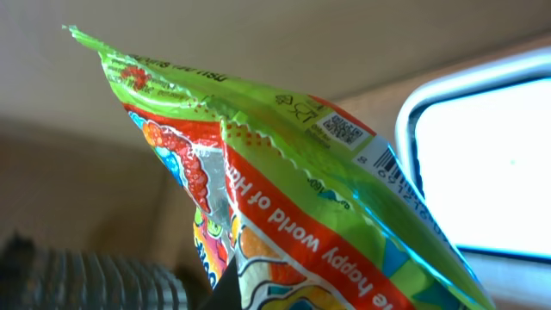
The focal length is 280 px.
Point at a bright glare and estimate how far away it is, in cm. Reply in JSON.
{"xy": [483, 133], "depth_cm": 13.7}
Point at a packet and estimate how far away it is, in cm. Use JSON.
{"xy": [312, 210], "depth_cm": 5.8}
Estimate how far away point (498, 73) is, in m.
0.133
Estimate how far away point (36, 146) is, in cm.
65.8
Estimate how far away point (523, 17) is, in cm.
18.5
